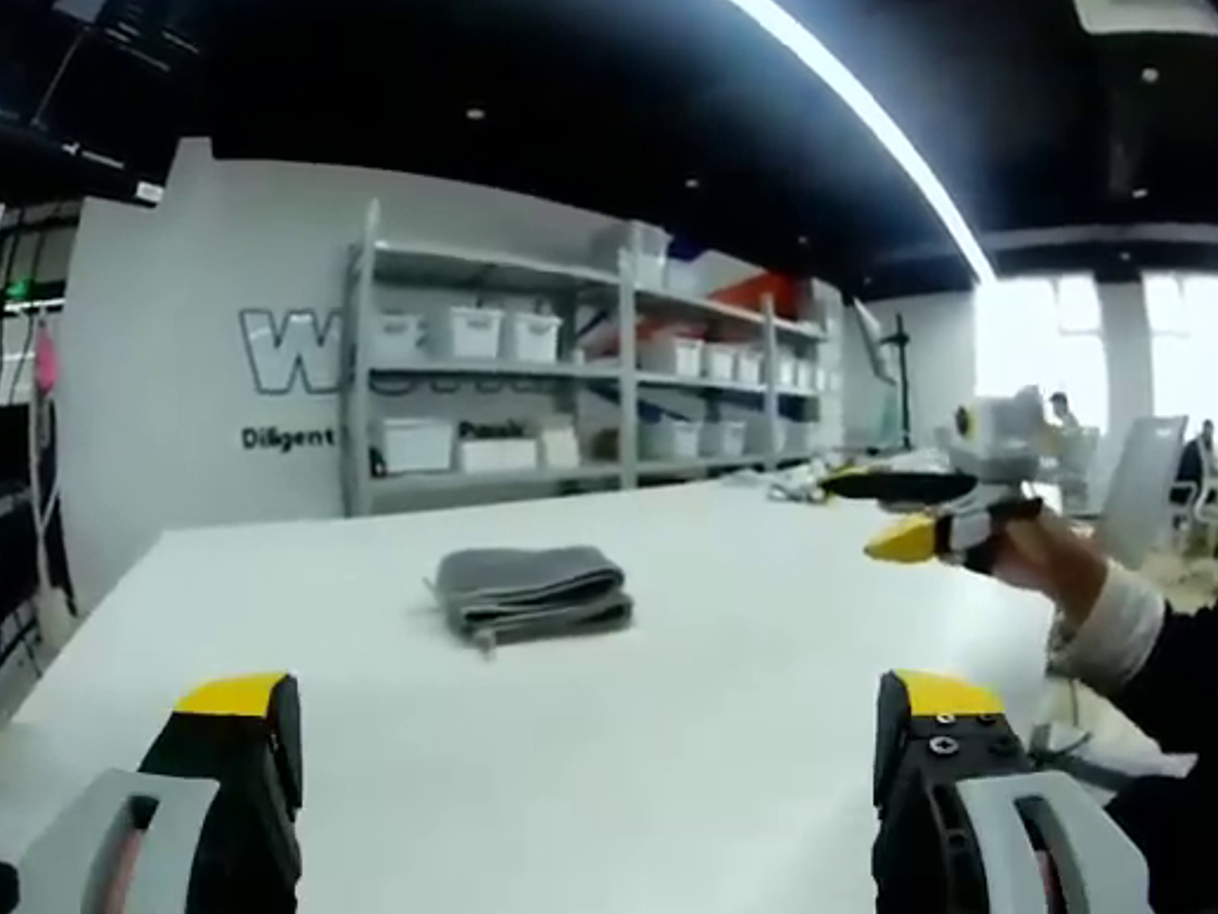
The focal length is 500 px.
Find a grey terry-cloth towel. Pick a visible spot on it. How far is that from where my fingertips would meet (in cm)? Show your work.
Where the fingertips would meet: pixel (570, 651), depth ≈ 12.4 cm
Grey terry-cloth towel: pixel (501, 591), depth ≈ 46.1 cm
Ahead = object depth - fingertip depth = 46.1 - 12.4 = 33.7 cm
Right of the fingertips ≈ -7.2 cm
Down from the fingertips ≈ 7.6 cm
Straight-line distance = √(ahead² + right² + down²) = √(33.7² + (-7.2)² + 7.6²) = 35.3 cm
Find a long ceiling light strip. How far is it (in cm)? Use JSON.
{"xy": [820, 64], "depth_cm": 153.0}
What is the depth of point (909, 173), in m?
2.334
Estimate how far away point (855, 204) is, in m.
3.292
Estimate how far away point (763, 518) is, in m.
1.041
